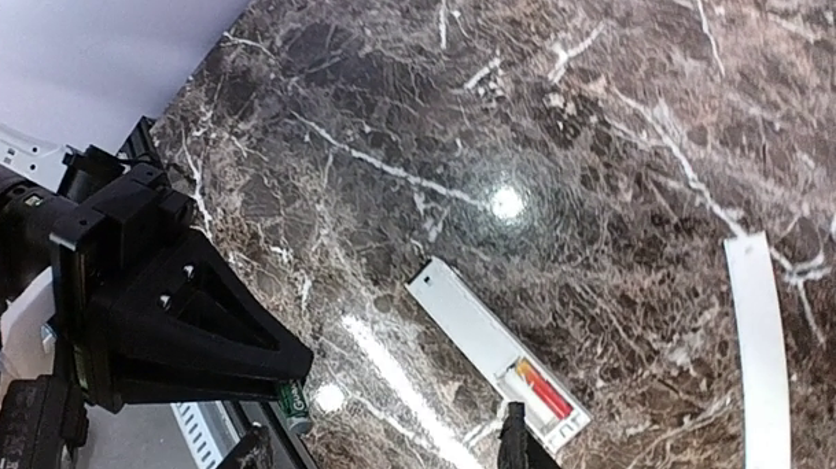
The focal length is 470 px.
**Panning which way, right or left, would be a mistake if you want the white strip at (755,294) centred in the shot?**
left

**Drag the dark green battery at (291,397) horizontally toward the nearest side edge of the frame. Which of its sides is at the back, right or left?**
right

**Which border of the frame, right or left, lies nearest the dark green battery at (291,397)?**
left

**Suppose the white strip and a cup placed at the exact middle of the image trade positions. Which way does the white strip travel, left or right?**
left

